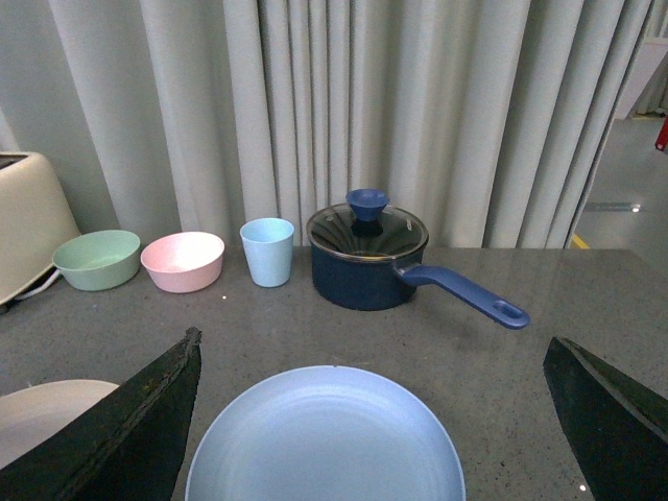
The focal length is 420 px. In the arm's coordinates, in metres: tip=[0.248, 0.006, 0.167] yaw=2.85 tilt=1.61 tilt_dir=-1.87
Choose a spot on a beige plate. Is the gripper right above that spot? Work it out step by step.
Beige plate: pixel (36, 412)
Going straight down, the gripper lands: below the image
Error right in the image ≈ -0.303 m
Error up in the image ≈ 0.201 m
Image right, in the arm's axes = (cos(yaw), sin(yaw)) = (cos(2.85), sin(2.85)) = (-0.958, 0.287)
Image up, in the arm's axes = (-sin(yaw), cos(yaw)) = (-0.287, -0.958)
Move = error right × image right + error up × image up = -0.303 × (-0.958, 0.287) + 0.201 × (-0.287, -0.958) = (0.233, -0.280) m
New position = tip + move = (0.248, 0.006) + (0.233, -0.280) = (0.481, -0.274) m
Distance to move = √(0.233² + (-0.280)²) = 0.364 m
Lined up (within 0.02 m)? 0.364 ≥ 0.02, so no
